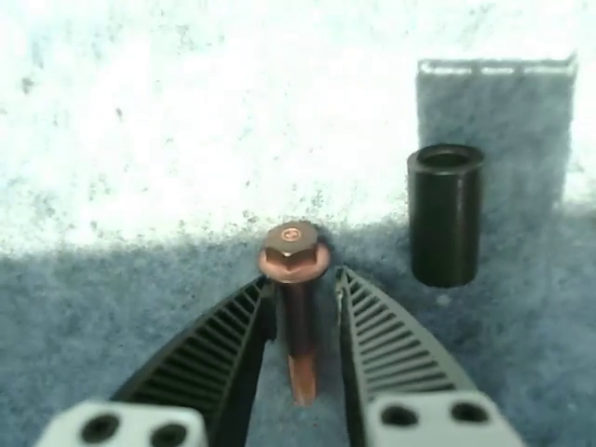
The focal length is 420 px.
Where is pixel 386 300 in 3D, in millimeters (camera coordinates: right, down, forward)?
(22, 19, 106)

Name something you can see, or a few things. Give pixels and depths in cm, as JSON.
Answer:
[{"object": "copper bolt", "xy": [295, 255], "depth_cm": 10.8}]

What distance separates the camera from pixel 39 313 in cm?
14.6

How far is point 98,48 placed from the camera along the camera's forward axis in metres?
0.102

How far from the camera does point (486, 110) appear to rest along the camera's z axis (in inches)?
4.04

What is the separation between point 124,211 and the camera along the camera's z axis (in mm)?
124

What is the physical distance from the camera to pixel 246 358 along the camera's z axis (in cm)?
9.8

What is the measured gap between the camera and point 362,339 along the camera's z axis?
0.095m

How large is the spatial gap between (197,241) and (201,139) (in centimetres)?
3.2

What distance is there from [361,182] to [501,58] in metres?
0.043

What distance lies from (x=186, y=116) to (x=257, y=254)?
0.147ft

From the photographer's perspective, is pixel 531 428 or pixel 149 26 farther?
pixel 531 428

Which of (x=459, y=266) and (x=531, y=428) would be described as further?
(x=531, y=428)

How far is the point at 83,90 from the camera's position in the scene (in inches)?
4.20

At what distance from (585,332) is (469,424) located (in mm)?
90

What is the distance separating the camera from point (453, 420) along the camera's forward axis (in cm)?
7.1

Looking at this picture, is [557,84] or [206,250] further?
[206,250]

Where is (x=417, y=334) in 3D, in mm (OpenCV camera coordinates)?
(26, 24, 92)
